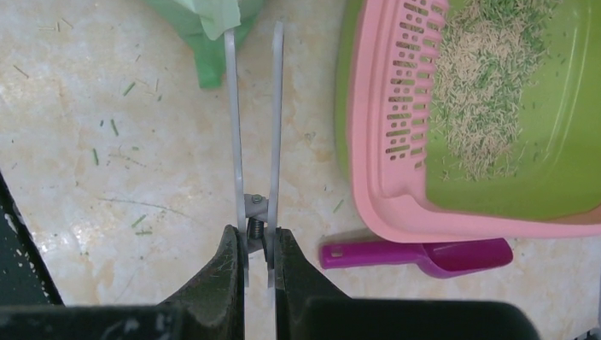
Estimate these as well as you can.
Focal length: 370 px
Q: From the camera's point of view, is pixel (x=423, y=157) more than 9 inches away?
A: yes
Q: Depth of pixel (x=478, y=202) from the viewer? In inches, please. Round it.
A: 18 inches
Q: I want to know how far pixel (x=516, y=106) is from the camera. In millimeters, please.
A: 458 millimeters
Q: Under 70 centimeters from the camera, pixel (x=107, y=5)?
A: yes
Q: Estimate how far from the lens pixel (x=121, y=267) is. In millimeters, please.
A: 330 millimeters
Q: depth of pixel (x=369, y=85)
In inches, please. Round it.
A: 11 inches
